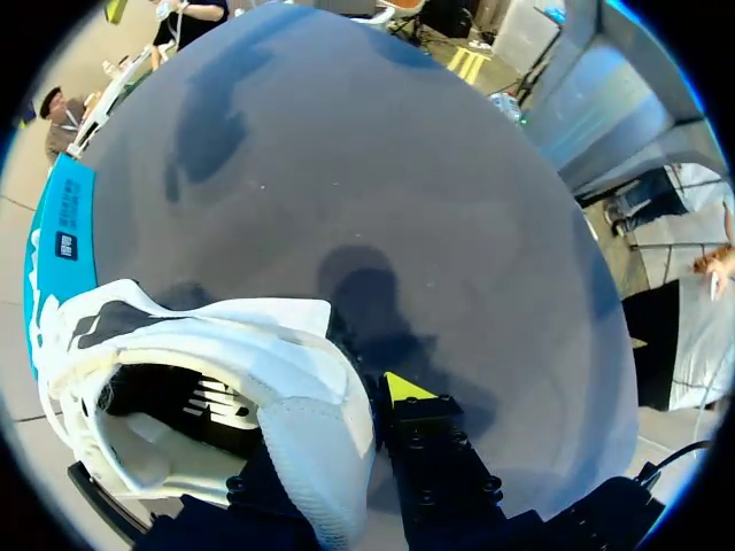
Question: Give the depth of the point at (418, 316) relative to the camera. Answer in inches.
Answer: 8.1 inches

Question: the depth at the point at (482, 238), in inches?
Answer: 8.4 inches

Question: What is the Euclidean distance between the point at (175, 297) and the point at (482, 238), in inches?
Answer: 12.9 inches

Question: Can you tell if the point at (175, 297) is more than 5 inches away from the camera? Answer yes or no.
Answer: Yes

Question: Next, the distance between the point at (478, 232) and the point at (503, 303). Answer in inches.
Answer: 2.9 inches

Question: How far apart, point to point, are the point at (489, 169) and the point at (418, 316), in inches?
Answer: 7.0 inches

Question: What's the distance from my viewpoint to the point at (503, 303), in inches?
Answer: 8.1 inches

